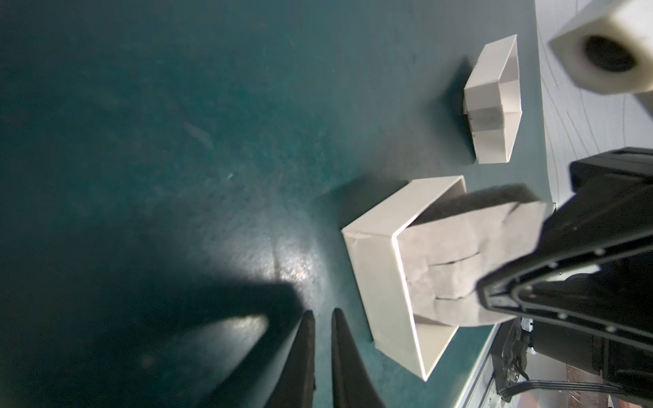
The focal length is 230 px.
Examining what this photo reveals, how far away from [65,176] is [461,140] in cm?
24.5

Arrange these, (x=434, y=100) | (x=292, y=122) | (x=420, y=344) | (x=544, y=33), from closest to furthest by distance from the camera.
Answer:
(x=292, y=122)
(x=420, y=344)
(x=434, y=100)
(x=544, y=33)

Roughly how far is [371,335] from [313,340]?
63mm

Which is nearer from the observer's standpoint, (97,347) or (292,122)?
(97,347)

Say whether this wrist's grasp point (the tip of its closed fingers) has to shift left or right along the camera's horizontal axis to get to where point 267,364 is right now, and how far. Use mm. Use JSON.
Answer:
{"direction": "left", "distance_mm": 22}

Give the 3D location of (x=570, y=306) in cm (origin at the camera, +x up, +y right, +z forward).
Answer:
(-4.9, 11.9, 11.0)

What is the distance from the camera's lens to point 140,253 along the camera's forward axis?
69 mm

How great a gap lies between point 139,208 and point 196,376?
56mm

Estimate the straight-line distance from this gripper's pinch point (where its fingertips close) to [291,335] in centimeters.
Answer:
1.6

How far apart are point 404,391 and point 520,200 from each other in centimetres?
13.3

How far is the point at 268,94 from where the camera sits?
0.09 meters

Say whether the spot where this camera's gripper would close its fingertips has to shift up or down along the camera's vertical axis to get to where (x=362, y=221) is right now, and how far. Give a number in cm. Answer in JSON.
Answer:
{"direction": "up", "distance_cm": 3.9}

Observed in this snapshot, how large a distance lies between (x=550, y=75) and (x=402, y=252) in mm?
541

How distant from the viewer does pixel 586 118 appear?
40.7 cm

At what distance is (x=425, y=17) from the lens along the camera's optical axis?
17.0 cm

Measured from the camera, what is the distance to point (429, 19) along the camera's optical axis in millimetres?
174

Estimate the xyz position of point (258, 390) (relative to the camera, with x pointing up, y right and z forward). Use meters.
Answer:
(-0.072, -0.025, 0.090)

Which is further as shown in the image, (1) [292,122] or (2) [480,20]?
(2) [480,20]

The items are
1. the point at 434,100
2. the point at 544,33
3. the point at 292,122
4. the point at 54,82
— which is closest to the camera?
the point at 54,82

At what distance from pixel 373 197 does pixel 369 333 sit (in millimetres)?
73

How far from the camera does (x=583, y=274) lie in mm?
113

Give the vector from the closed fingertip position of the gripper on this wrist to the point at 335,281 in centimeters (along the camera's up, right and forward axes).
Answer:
(1.1, 0.6, 2.0)

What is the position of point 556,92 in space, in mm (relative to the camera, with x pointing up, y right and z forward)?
(182, 435, 422)

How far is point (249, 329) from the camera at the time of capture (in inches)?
3.48

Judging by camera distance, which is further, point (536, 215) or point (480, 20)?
point (480, 20)

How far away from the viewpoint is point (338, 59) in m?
0.12

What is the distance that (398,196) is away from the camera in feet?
0.45
